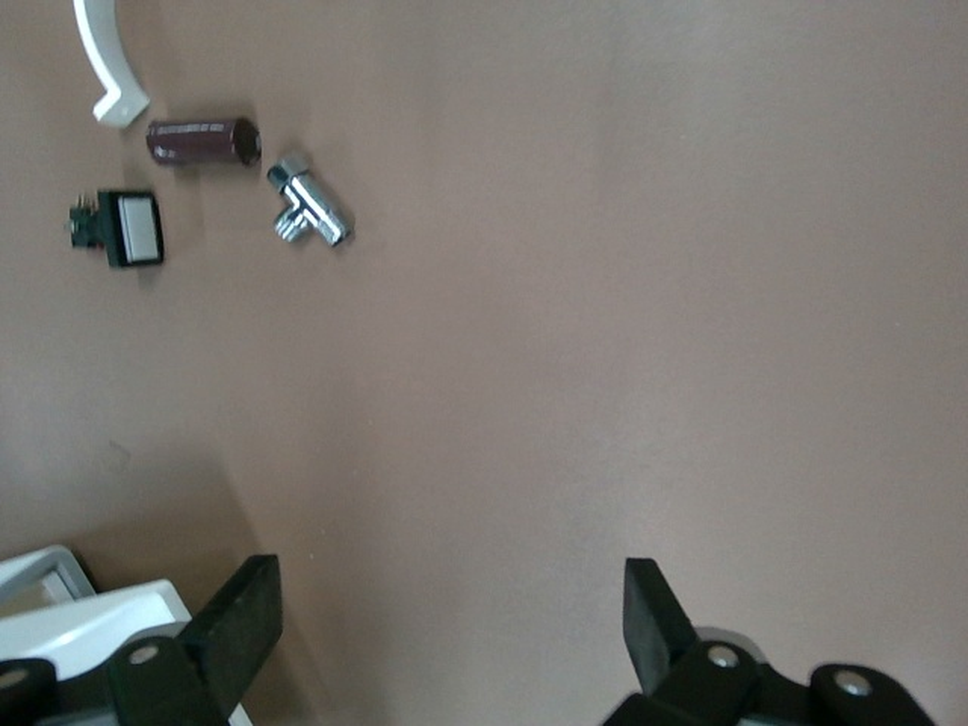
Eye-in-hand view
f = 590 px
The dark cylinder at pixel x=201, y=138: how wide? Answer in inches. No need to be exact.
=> 1 inch
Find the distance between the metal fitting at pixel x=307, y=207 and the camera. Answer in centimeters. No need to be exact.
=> 36 centimeters
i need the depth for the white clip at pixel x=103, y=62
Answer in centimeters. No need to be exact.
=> 35 centimeters
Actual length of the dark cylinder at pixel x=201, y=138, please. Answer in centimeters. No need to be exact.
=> 7 centimeters
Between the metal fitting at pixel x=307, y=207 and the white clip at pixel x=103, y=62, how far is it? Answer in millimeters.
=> 151 millimeters
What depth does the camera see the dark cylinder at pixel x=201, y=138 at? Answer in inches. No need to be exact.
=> 14 inches
